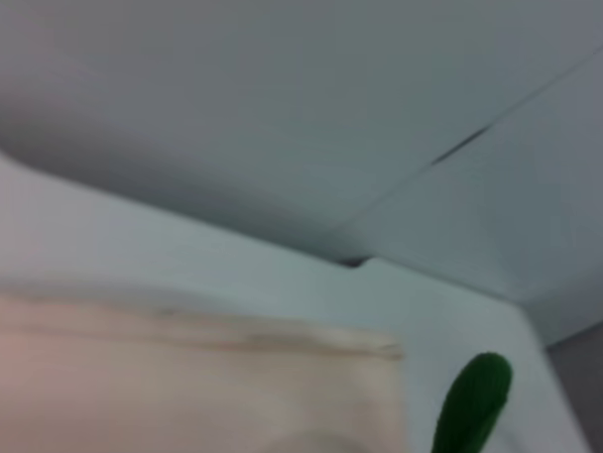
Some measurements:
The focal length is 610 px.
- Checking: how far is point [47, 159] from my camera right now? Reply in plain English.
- Around 37.6 cm.
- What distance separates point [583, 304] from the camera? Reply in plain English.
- Depth: 86.5 cm.
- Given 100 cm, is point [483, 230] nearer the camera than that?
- Yes.
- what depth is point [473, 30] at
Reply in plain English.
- Close to 37.7 cm.
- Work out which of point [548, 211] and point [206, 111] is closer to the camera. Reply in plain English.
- Point [206, 111] is the nearer one.
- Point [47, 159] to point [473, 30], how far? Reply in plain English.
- Around 26.9 cm, point to point.
